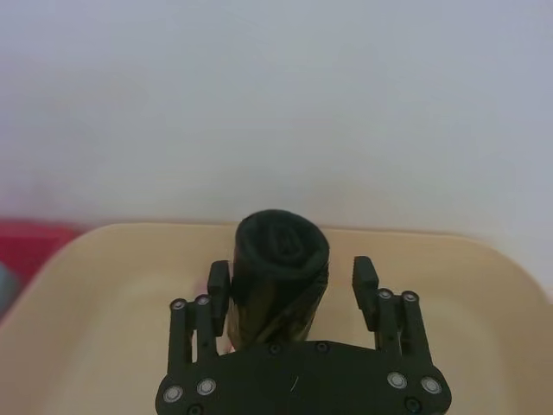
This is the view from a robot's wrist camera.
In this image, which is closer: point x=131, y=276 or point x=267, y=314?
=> Point x=267, y=314.
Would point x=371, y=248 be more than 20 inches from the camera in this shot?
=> No.
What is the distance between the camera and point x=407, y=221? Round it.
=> 9 inches.
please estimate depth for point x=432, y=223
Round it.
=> 9 inches.
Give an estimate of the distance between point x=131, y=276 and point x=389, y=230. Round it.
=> 9 inches.
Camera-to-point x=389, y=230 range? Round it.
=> 9 inches.
